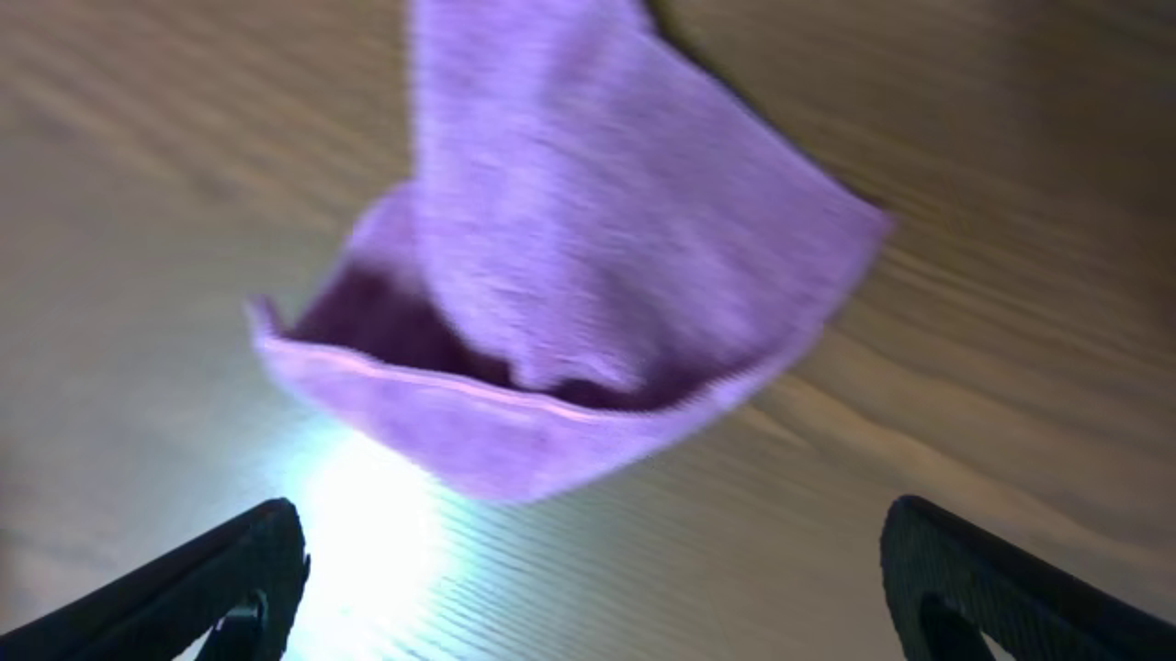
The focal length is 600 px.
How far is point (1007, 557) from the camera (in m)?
0.07
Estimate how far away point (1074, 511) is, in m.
0.24
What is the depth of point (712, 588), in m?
0.25
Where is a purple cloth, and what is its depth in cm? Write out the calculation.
Pixel: (610, 259)
Endpoints: (436, 472), (686, 61)
Apparent span = √((686 - 436)² + (472 - 61)²) = 481 px
True span ≈ 19.9 cm
Depth = focal length × true span / apparent span = 600 × 19.9 / 481 = 24.8 cm
